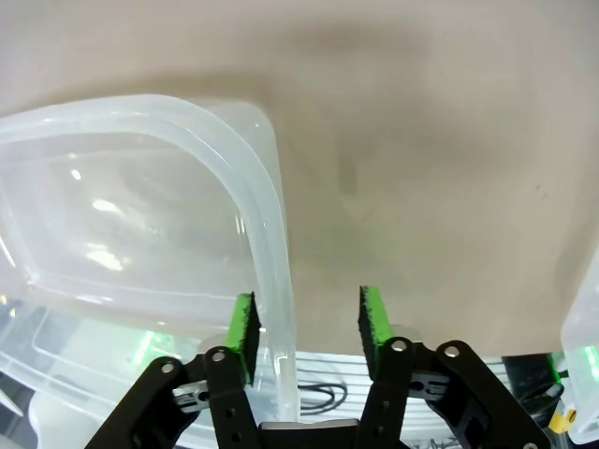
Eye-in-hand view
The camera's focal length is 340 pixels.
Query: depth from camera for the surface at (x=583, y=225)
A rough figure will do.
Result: 0.17 meters
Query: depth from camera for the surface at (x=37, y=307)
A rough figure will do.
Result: 0.27 meters
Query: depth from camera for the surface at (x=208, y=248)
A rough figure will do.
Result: 0.21 meters
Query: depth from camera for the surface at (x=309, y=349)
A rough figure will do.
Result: 0.26 meters
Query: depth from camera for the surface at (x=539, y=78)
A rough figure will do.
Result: 0.13 meters
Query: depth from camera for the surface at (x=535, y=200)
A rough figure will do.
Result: 0.16 meters
